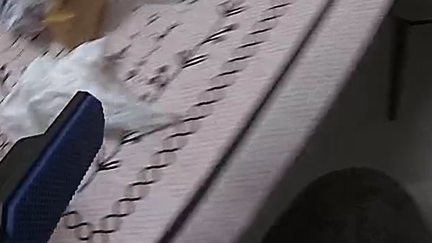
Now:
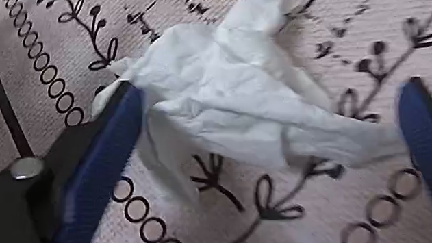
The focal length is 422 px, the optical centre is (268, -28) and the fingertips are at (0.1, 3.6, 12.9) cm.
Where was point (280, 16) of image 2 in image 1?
[101, 55]
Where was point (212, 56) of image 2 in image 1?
[56, 71]
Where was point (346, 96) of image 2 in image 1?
[143, 97]
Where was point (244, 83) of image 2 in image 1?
[71, 82]
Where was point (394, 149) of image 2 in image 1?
[167, 122]
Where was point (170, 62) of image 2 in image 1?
[35, 76]
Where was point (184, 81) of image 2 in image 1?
[43, 85]
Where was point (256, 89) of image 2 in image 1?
[77, 86]
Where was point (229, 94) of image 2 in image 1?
[64, 90]
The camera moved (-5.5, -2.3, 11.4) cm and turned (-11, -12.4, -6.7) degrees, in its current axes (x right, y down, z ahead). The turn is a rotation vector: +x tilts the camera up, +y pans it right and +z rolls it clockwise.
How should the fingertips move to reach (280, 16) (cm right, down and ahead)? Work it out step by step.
Match in image 1: (101, 55)
Lens distortion: too large to triangulate
Estimated depth ≈ 15.2 cm
Right of the camera = (x - centre x) * depth / focal length = (280 - 268) * 15.2 / 422 = 0.4 cm
Down from the camera = (y - centre y) * depth / focal length = (16 - (-28)) * 15.2 / 422 = 1.6 cm
Offset = (right, down, depth) - fingertips = (0.4, 1.6, 15.2) - (0.1, 3.6, 12.9) = (0.3, -2.0, 2.3) cm
Between the fingers? no
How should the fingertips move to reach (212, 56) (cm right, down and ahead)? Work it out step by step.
Match in image 1: (56, 71)
Lens distortion: too large to triangulate
Estimated depth ≈ 12.0 cm
Right of the camera = (x - centre x) * depth / focal length = (212 - 268) * 12.0 / 422 = -1.6 cm
Down from the camera = (y - centre y) * depth / focal length = (56 - (-28)) * 12.0 / 422 = 2.4 cm
Offset = (right, down, depth) - fingertips = (-1.6, 2.4, 12.0) - (0.1, 3.6, 12.9) = (-1.7, -1.2, -0.9) cm
Between the fingers? maybe
